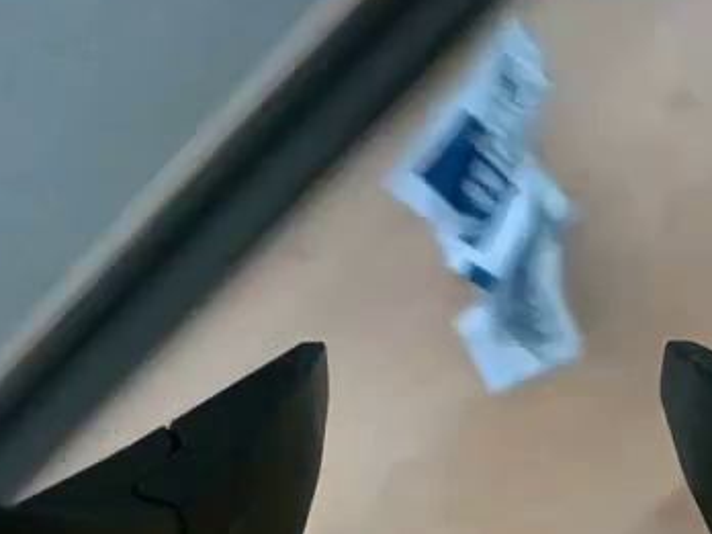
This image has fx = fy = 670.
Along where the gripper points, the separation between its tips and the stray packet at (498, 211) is 41 mm.
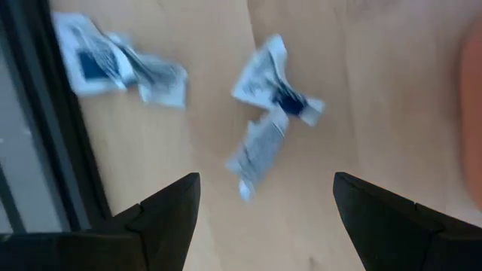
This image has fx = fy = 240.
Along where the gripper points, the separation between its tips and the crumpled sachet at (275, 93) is 35 mm.
